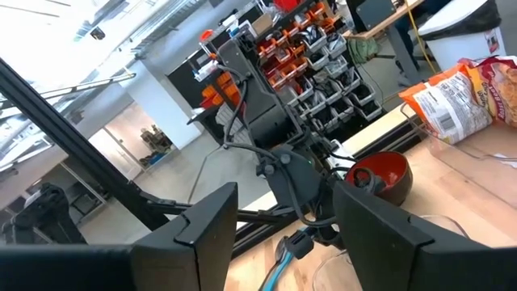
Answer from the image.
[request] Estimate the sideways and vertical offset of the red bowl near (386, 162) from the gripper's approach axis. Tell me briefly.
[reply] Go 22.1 cm right and 13.9 cm down.
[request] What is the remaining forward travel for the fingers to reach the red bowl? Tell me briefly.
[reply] 34.1 cm more.
